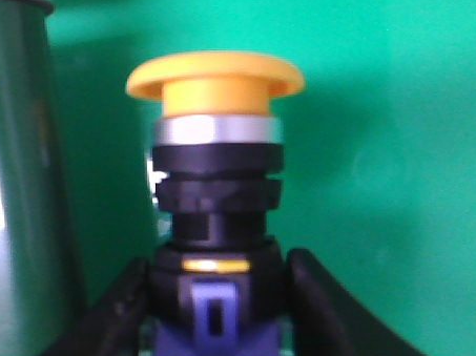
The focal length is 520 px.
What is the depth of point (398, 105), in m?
0.173
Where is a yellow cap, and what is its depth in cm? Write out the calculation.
Position in the image: (201, 81)
Opposite edges: (127, 84), (303, 82)
Span in the image = √((303 − 127)² + (84 − 82)²) = 176 px
Physical span ≈ 3.8 cm
Depth = focal length × physical span / span in the image = 520 × 3.8 / 176 = 11.2 cm
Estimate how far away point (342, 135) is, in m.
0.173
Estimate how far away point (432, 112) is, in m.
0.173
